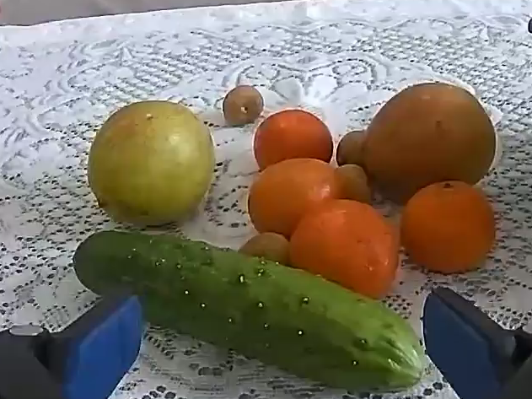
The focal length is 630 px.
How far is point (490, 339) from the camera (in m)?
0.102
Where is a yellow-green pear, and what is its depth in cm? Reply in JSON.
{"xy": [150, 164], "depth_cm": 30.1}
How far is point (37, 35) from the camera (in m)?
0.657
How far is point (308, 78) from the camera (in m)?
0.477
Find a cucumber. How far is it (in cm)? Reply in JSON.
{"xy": [249, 310], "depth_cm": 22.7}
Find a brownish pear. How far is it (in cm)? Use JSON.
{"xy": [431, 141], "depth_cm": 30.0}
